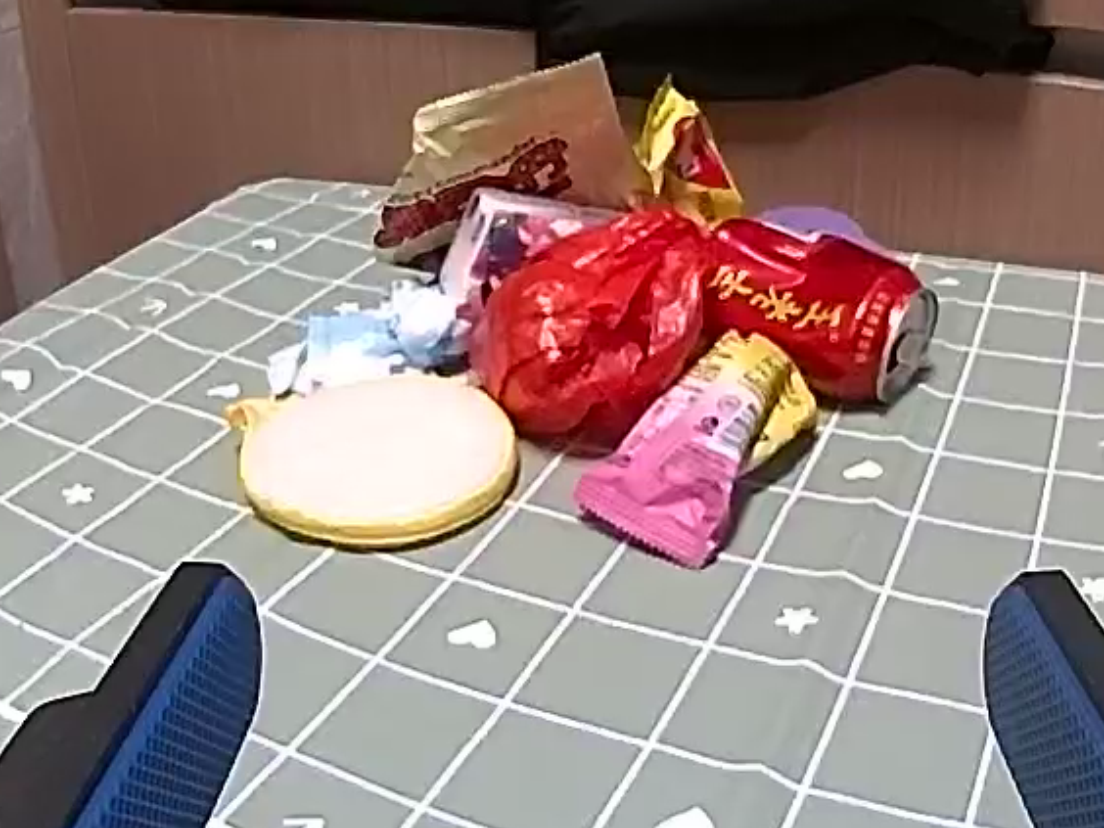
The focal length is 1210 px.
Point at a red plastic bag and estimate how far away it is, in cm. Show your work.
Location: (596, 318)
Endpoints: (509, 415), (692, 219)
Size in pixels = sqrt((692 - 509)^2 + (415 - 219)^2) = 268 px
True size ≈ 11.0 cm
Depth = focal length * true size / size in pixels = 1210 * 11.0 / 268 = 49.7 cm
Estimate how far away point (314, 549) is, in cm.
41.4
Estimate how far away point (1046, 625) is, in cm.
10.2
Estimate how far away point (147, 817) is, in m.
0.09
